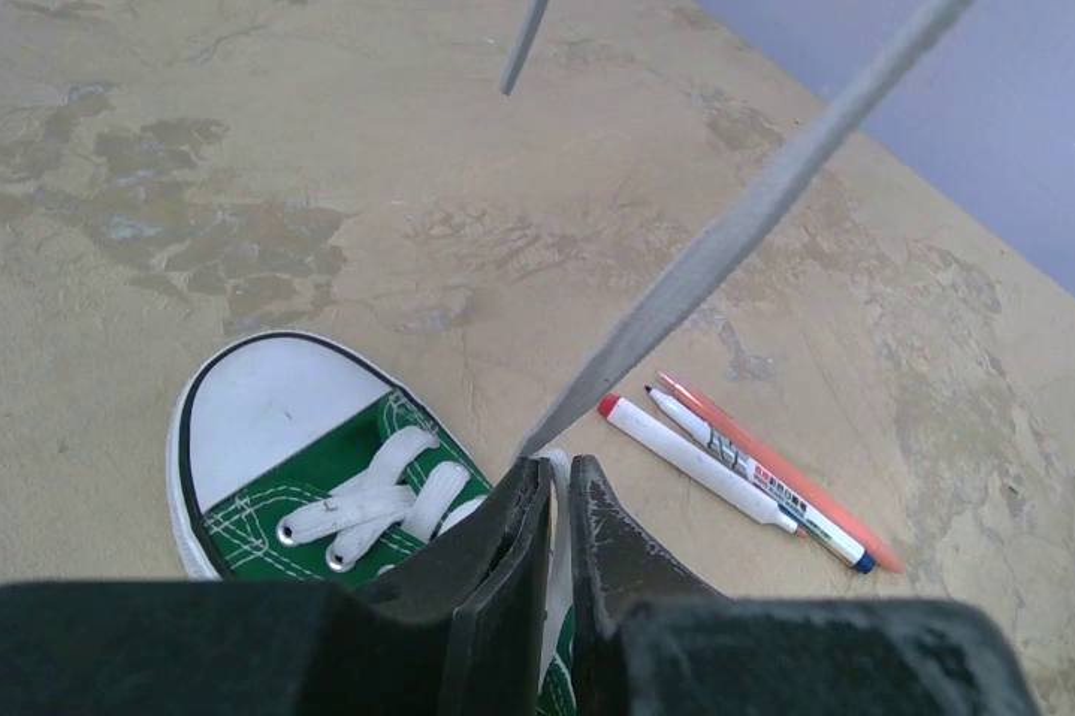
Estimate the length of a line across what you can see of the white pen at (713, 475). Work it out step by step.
Physical size ≈ 10.4 cm
Edge pixels: (603, 400), (795, 530)
Apparent size = sqrt((795 - 603)^2 + (530 - 400)^2) = 232 px
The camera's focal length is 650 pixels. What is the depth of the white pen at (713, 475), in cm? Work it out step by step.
Depth = focal length * physical size / apparent size = 650 * 10.4 / 232 = 29.1 cm
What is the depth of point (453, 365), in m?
0.29
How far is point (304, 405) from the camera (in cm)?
20.9
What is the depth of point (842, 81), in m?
0.60
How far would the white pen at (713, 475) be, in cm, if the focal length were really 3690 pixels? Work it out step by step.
Depth = focal length * physical size / apparent size = 3690 * 10.4 / 232 = 165.4 cm
